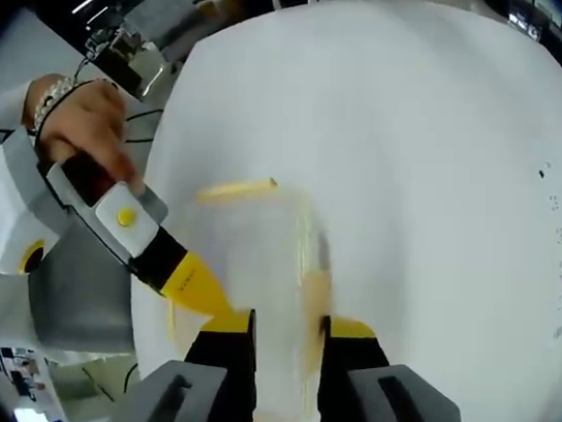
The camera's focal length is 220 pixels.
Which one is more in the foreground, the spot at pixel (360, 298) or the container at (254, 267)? spot at pixel (360, 298)
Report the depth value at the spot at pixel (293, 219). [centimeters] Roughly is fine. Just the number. 21
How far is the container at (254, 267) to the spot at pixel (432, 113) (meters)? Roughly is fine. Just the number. 0.27
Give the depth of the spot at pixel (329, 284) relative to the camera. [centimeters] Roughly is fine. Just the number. 19
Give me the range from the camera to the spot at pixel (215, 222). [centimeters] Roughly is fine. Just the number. 24
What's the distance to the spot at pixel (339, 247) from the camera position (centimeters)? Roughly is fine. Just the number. 19
